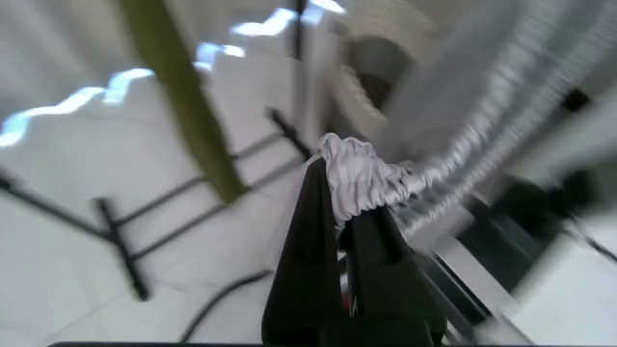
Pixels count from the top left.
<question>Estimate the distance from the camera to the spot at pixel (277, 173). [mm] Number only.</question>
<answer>1174</answer>
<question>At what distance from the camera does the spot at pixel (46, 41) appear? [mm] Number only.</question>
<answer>1071</answer>
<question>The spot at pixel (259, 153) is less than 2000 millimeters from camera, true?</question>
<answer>Yes</answer>
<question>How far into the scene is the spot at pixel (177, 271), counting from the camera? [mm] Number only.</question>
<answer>1002</answer>
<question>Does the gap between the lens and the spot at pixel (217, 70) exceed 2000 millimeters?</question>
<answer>No</answer>
